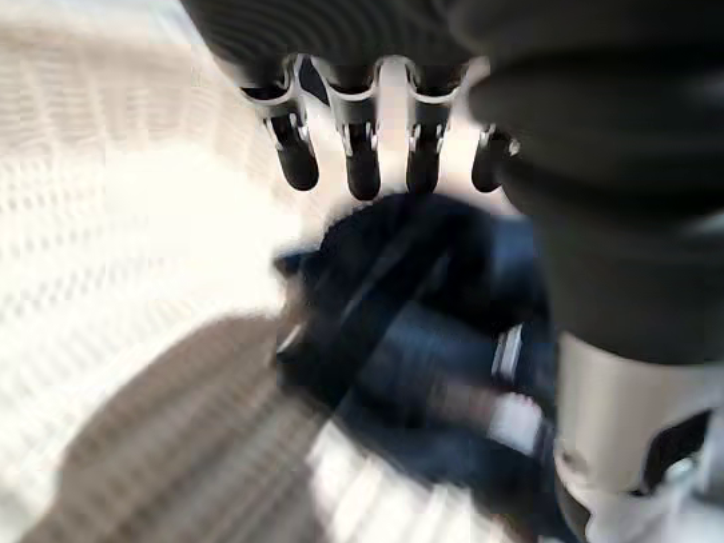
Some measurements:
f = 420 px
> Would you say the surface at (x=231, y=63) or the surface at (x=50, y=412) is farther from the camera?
the surface at (x=50, y=412)
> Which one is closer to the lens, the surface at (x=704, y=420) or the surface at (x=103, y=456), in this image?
the surface at (x=704, y=420)
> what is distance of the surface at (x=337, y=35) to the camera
3.1 in
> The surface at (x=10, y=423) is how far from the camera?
4.4 in
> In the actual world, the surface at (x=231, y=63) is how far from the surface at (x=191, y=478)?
4.4 in
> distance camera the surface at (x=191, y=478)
4.8 in
